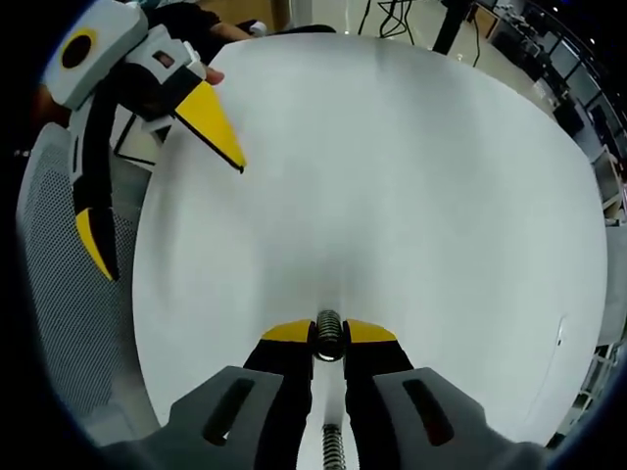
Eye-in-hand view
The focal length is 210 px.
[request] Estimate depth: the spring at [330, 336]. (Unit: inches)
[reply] Measured from the camera, the spring at [330, 336] is 4 in away.
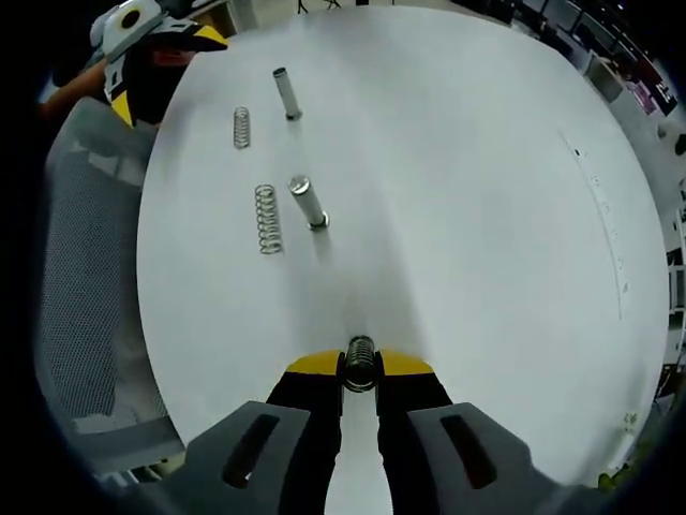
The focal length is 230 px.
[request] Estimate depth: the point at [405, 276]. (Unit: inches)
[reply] Measured from the camera, the point at [405, 276] is 6 in away.
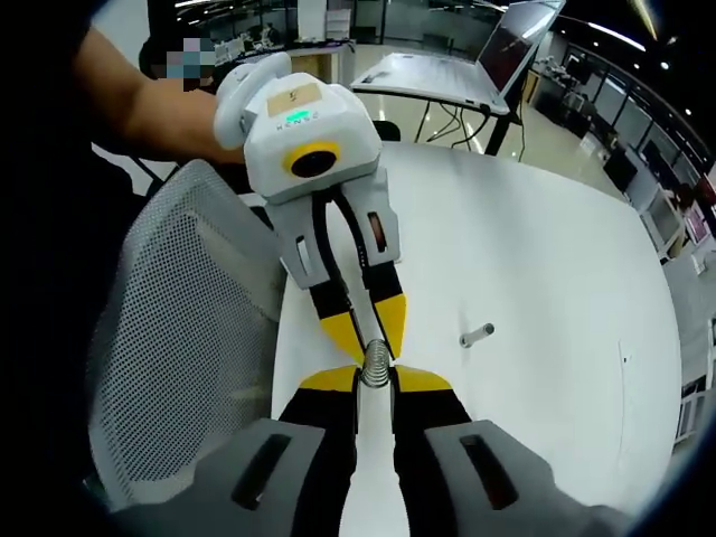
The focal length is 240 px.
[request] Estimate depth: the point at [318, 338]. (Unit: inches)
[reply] Measured from the camera, the point at [318, 338] is 10 in away.
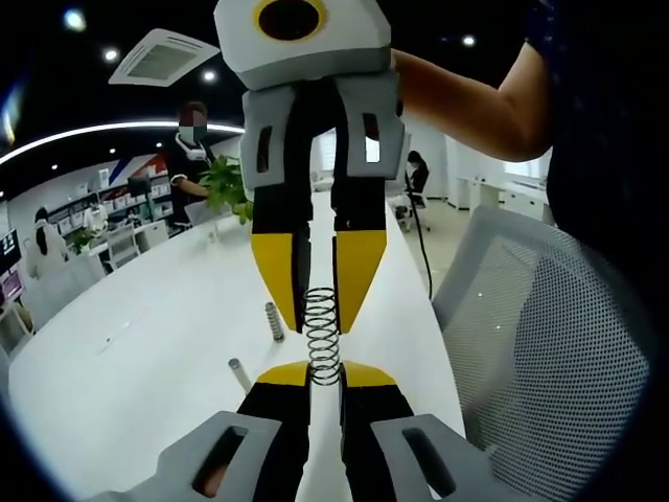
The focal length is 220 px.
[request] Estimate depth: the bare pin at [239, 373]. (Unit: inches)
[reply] Measured from the camera, the bare pin at [239, 373] is 7 in away.
